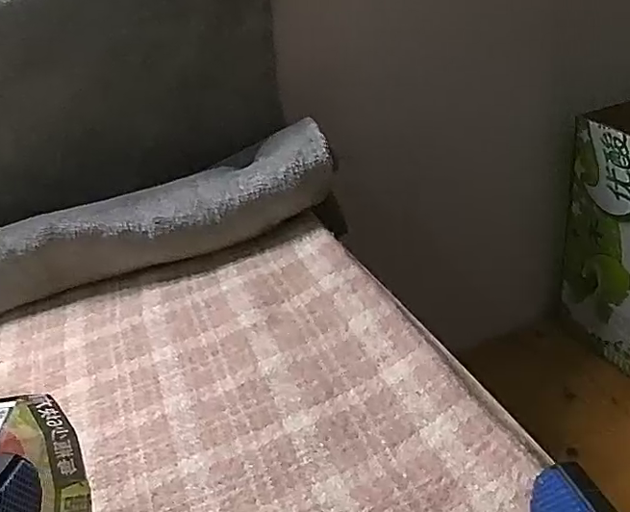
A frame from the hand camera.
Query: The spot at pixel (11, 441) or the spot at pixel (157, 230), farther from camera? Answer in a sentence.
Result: Of the spot at pixel (11, 441) and the spot at pixel (157, 230), the more distant from the viewpoint is the spot at pixel (157, 230).
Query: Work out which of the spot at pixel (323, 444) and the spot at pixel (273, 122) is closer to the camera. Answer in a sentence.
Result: Between the spot at pixel (273, 122) and the spot at pixel (323, 444), the nearer to the camera turns out to be the spot at pixel (323, 444).
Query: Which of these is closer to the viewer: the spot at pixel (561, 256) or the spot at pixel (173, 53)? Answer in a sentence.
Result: Checking the spot at pixel (561, 256) against the spot at pixel (173, 53), the one with less depth is the spot at pixel (173, 53).
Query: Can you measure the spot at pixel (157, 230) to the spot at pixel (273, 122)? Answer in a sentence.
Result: Going straight from the spot at pixel (157, 230) to the spot at pixel (273, 122) covers 12.6 centimeters.
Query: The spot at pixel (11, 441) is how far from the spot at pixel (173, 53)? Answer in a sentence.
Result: A string stretched from the spot at pixel (173, 53) to the spot at pixel (11, 441) would measure 28.5 centimeters.
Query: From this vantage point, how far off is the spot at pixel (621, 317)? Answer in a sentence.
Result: Relative to the camera, the spot at pixel (621, 317) sits at a depth of 52.9 centimeters.
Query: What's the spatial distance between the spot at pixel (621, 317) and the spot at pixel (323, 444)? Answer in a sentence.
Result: The spot at pixel (621, 317) and the spot at pixel (323, 444) are 42.5 centimeters apart.
